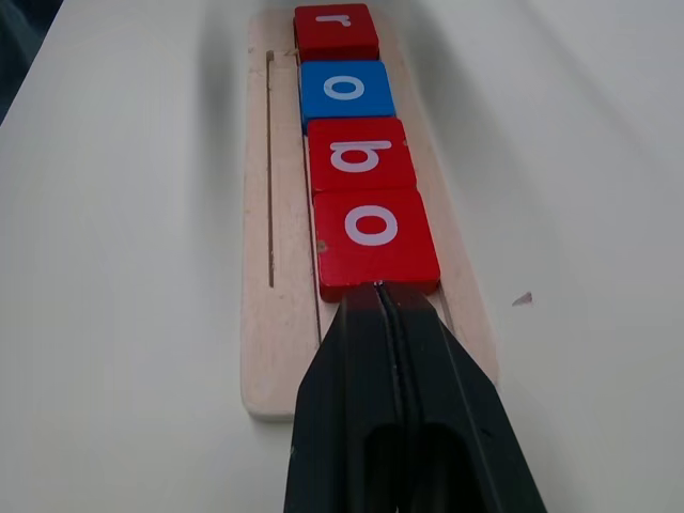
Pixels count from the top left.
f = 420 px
> Say how much deeper the spot at (168, 115) sits than the spot at (254, 239). Use m. Tell me briefly.
I'd say 0.045 meters.
> When you look at this picture and think about how far things are from the camera, which would you say is nearer, the spot at (497, 91) or the spot at (192, 328)? Tell me briefly.
Looks like the spot at (192, 328).
> Which is nearer to us in this shot, the spot at (246, 152) or the spot at (413, 95)? Tell me briefly.
It looks like the spot at (246, 152) is nearer.
> So how far away from us is the spot at (347, 76) in this picture (m)? Tell me briefly.
The depth is 0.156 meters.
